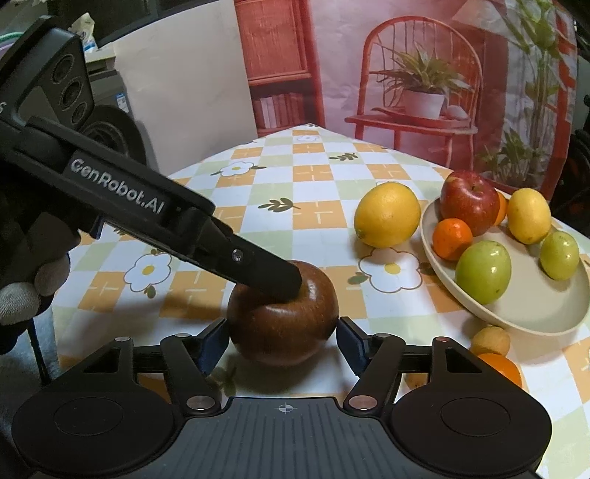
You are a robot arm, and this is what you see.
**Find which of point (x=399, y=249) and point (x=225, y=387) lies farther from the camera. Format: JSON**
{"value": "point (x=399, y=249)"}

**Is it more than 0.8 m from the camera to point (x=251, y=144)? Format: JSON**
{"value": false}

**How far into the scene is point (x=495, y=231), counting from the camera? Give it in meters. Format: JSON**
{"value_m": 0.228}

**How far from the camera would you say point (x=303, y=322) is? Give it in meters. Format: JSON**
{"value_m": 0.121}

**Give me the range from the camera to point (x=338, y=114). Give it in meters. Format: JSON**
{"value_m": 0.734}

